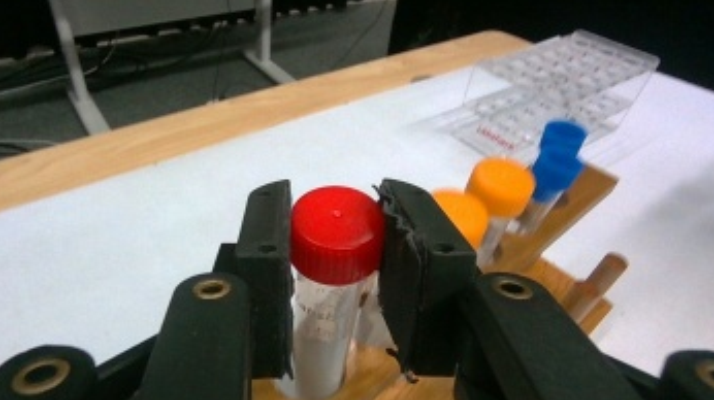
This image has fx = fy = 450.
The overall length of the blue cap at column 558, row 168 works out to 2 cm.
